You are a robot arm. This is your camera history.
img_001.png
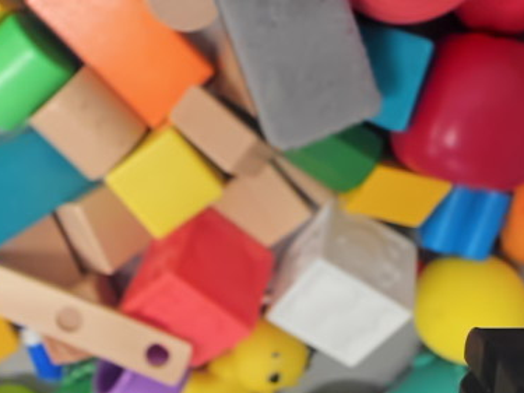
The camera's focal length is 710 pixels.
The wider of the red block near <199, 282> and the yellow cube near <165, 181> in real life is the red block.
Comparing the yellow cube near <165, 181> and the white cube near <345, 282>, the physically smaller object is the yellow cube.
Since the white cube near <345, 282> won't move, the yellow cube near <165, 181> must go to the right in the image to meet it.
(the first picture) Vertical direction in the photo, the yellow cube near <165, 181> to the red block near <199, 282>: down.
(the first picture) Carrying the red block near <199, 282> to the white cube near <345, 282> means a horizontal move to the right in the frame.
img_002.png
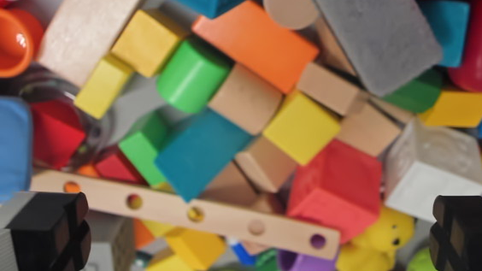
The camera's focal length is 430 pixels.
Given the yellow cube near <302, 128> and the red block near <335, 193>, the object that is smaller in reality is the yellow cube.
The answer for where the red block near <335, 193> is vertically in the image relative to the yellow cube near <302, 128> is down.
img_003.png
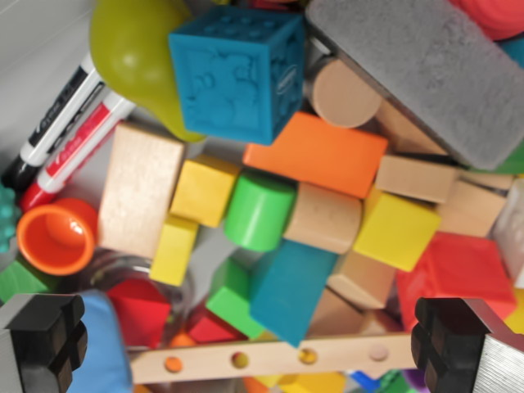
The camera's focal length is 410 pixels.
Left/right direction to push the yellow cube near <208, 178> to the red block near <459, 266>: right.
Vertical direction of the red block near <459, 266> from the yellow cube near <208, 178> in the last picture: down
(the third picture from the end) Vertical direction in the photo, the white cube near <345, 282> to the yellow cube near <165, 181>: up.
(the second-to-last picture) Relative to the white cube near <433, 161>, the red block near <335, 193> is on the left in the image.
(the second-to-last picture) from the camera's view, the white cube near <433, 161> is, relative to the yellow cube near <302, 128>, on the right.
